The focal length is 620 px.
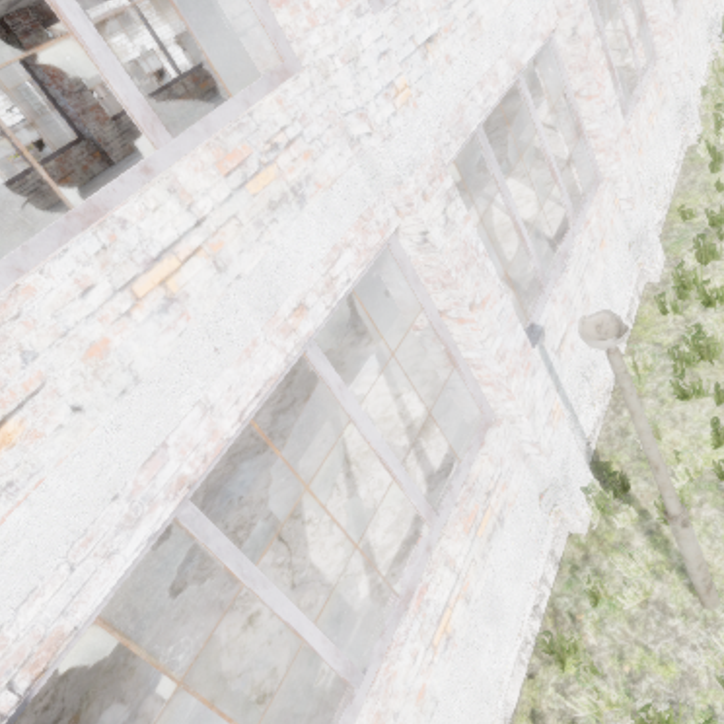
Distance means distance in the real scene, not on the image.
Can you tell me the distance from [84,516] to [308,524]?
176 inches

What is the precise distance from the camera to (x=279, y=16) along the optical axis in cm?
404

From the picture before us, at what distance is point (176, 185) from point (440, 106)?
9.30ft

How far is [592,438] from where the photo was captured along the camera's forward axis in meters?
7.44

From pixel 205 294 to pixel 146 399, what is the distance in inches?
25.6

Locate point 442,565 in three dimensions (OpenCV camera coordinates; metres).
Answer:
(0.67, 1.61, 5.05)

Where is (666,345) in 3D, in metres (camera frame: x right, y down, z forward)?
(4.15, -0.24, 8.09)

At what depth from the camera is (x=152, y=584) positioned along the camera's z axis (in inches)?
312

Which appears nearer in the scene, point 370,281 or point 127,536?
point 127,536

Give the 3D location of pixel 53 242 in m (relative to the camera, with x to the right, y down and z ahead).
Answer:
(-1.43, -0.58, 3.04)

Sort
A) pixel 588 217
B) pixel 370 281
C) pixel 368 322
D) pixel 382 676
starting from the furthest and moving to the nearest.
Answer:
pixel 370 281 → pixel 368 322 → pixel 588 217 → pixel 382 676

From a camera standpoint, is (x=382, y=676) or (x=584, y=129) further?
(x=584, y=129)

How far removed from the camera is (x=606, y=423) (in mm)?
7661

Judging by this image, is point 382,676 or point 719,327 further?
point 719,327

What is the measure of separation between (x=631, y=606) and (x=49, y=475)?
5.26 m

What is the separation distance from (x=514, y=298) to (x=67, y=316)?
6.65 m

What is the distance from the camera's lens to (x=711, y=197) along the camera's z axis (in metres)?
9.87

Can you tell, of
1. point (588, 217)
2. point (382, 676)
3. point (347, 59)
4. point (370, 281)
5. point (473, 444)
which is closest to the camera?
point (347, 59)

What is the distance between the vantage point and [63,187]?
13.2m

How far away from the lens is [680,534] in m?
4.92

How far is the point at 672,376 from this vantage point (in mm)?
7649

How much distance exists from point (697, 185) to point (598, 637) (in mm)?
8338

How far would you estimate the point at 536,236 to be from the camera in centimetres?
958
